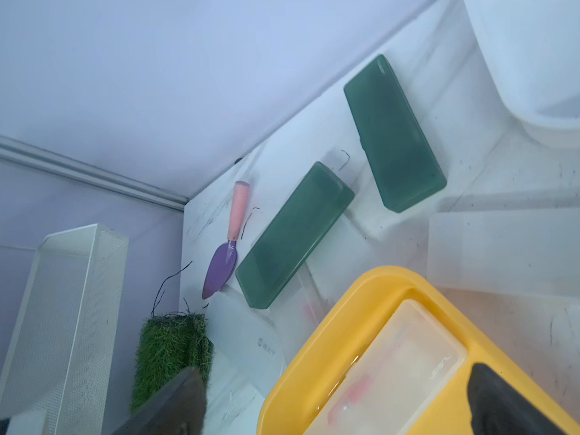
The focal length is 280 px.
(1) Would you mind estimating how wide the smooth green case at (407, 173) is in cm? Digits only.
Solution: 6.9
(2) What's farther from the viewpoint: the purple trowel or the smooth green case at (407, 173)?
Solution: purple trowel
